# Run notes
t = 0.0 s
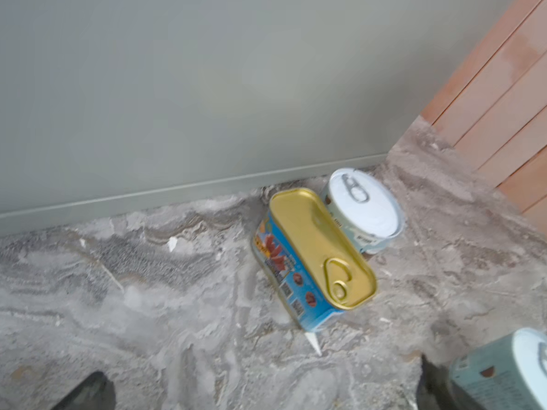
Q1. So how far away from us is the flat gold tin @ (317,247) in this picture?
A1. 0.241 m

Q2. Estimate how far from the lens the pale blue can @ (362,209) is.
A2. 0.274 m

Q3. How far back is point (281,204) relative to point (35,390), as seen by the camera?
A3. 0.094 m

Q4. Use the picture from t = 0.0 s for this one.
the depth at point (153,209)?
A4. 0.257 m

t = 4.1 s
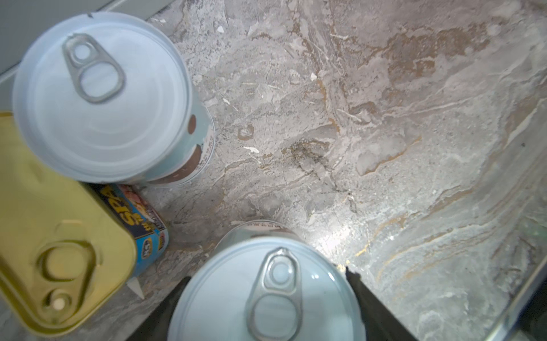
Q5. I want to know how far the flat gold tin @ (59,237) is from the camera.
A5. 0.093 m

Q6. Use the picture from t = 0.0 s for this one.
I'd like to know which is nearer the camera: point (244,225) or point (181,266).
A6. Point (181,266)

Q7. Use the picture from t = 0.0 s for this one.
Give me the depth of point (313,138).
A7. 0.315 m

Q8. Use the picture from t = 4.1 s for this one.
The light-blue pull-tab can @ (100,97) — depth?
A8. 0.088 m

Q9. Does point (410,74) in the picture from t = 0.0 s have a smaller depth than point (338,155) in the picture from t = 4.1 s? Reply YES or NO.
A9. NO

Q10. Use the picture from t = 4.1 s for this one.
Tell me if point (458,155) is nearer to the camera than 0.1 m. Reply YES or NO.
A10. NO

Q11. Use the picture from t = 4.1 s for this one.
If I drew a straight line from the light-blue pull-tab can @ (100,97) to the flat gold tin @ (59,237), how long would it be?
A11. 0.066 m

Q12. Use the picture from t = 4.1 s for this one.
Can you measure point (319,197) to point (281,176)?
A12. 0.035 m

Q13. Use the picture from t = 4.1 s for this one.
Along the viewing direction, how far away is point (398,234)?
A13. 0.161 m

